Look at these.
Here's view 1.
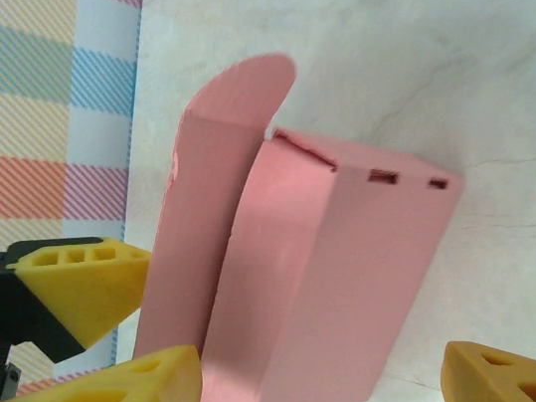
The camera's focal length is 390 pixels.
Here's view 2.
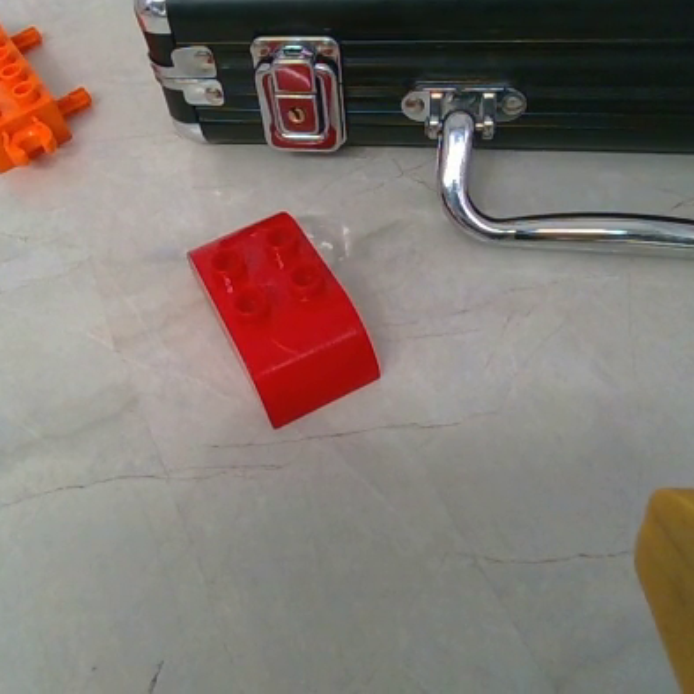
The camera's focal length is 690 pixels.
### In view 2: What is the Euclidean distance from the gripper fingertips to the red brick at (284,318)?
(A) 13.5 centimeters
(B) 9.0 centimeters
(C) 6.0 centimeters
B

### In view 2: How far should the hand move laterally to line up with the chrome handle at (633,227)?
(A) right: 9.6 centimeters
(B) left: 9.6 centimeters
A

